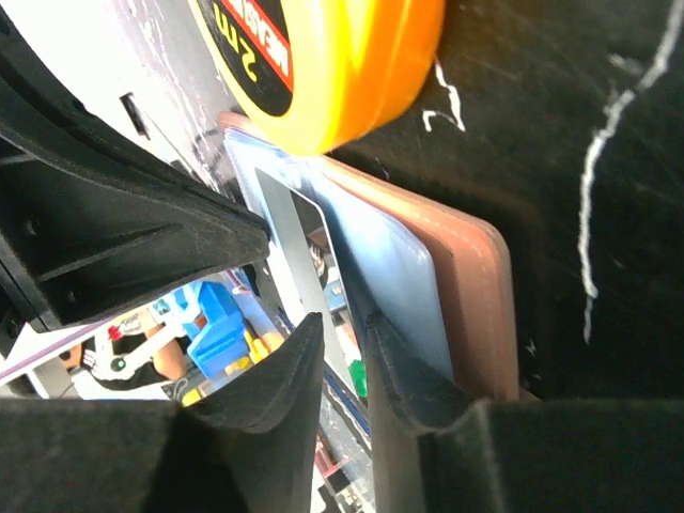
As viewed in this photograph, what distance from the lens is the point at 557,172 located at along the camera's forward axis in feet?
0.20

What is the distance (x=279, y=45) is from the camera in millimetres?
65

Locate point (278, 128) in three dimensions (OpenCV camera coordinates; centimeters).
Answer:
(-1.1, -2.3, 8.3)

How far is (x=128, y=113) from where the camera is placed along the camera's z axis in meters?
0.68

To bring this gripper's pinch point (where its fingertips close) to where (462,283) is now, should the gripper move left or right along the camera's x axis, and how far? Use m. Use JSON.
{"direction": "right", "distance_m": 0.023}

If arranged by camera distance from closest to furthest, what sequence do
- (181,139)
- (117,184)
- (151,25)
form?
(117,184) → (151,25) → (181,139)

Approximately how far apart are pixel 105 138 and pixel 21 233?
0.135 ft

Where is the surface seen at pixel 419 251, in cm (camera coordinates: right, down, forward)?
(1.6, -0.1, 9.4)

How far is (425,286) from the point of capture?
0.10 meters

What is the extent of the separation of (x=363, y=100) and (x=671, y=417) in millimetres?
51

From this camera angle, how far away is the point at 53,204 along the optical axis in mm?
153

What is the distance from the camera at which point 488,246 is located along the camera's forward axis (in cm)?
7.6

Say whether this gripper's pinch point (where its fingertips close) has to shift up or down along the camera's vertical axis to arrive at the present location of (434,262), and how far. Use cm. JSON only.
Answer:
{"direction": "up", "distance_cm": 1.9}

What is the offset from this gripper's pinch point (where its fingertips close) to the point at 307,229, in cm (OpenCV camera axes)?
(-1.3, -3.0, 1.6)

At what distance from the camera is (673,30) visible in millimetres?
41

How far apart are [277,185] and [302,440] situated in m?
0.11

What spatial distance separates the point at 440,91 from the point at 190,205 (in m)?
0.12

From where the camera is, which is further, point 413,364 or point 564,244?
point 413,364

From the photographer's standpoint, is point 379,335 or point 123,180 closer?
point 379,335

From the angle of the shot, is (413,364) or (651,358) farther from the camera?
(413,364)

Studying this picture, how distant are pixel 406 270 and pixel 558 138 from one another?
0.05 metres

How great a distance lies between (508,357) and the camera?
0.09 meters

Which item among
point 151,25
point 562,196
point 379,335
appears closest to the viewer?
point 562,196

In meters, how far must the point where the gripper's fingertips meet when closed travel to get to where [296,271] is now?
0.04

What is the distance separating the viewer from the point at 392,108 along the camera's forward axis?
0.241ft

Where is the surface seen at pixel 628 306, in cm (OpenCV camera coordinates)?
(3.9, 0.7, 6.1)
